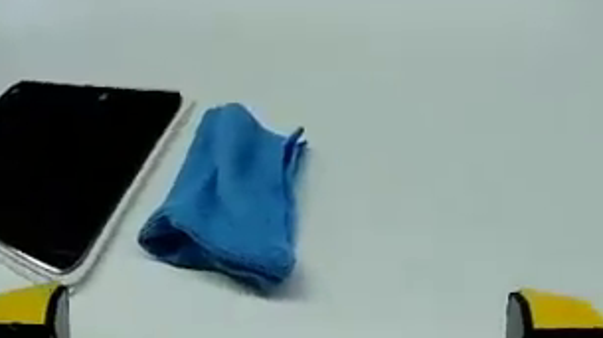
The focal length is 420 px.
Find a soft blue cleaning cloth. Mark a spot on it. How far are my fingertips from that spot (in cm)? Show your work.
Where the fingertips would meet: pixel (297, 279), depth ≈ 12.8 cm
Soft blue cleaning cloth: pixel (224, 220), depth ≈ 19.5 cm
Forward = object depth - fingertip depth = 19.5 - 12.8 = 6.7 cm
Right of the fingertips ≈ -3.0 cm
Down from the fingertips ≈ -0.2 cm
Total distance = sqrt(forward^2 + right^2 + down^2) = sqrt(6.7^2 + (-3.0)^2 + (-0.2)^2) = 7.3 cm
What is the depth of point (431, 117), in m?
0.248
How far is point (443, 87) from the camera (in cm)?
26.7
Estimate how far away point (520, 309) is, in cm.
8.2
